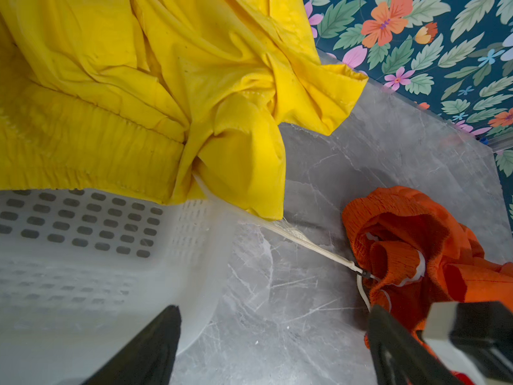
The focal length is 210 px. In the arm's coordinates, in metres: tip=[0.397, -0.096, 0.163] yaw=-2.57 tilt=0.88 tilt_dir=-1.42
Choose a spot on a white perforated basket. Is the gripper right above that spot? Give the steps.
White perforated basket: pixel (80, 233)
Spot straight below the gripper: (209, 291)
Gap right in the picture ≈ -0.113 m
Gap up in the picture ≈ 0.049 m
Picture right, in the arm's axes = (cos(yaw), sin(yaw)) = (cos(-2.57), sin(-2.57)) = (-0.841, -0.541)
Picture up, in the arm's axes = (-sin(yaw), cos(yaw)) = (0.541, -0.841)
Move = gap right × picture right + gap up × picture up = -0.113 × (-0.841, -0.541) + 0.049 × (0.541, -0.841) = (0.122, 0.020) m
New position = tip + move = (0.397, -0.096) + (0.122, 0.020) = (0.519, -0.076) m
Length of the move = √(0.122² + 0.020²) = 0.124 m
Lined up (within 0.02 m)? 0.124 ≥ 0.02, so no
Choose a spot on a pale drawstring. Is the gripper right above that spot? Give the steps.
Pale drawstring: pixel (313, 246)
Spot straight below the gripper: (209, 291)
Gap right in the picture ≈ 0.124 m
Gap up in the picture ≈ 0.045 m
Picture right, in the arm's axes = (cos(yaw), sin(yaw)) = (cos(-2.57), sin(-2.57)) = (-0.841, -0.541)
Picture up, in the arm's axes = (-sin(yaw), cos(yaw)) = (0.541, -0.841)
Move = gap right × picture right + gap up × picture up = 0.124 × (-0.841, -0.541) + 0.045 × (0.541, -0.841) = (-0.080, -0.105) m
New position = tip + move = (0.397, -0.096) + (-0.080, -0.105) = (0.317, -0.201) m
Length of the move = √((-0.080)² + (-0.105)²) = 0.132 m
Lined up (within 0.02 m)? 0.132 ≥ 0.02, so no
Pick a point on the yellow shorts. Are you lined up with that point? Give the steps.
Yellow shorts: pixel (146, 83)
Spot straight below the gripper: (209, 291)
Gap right in the picture ≈ -0.076 m
Gap up in the picture ≈ 0.152 m
Picture right, in the arm's axes = (cos(yaw), sin(yaw)) = (cos(-2.57), sin(-2.57)) = (-0.841, -0.541)
Picture up, in the arm's axes = (-sin(yaw), cos(yaw)) = (0.541, -0.841)
Move = gap right × picture right + gap up × picture up = -0.076 × (-0.841, -0.541) + 0.152 × (0.541, -0.841) = (0.146, -0.087) m
New position = tip + move = (0.397, -0.096) + (0.146, -0.087) = (0.543, -0.183) m
Length of the move = √(0.146² + (-0.087)²) = 0.170 m
Lined up (within 0.02 m)? 0.170 ≥ 0.02, so no
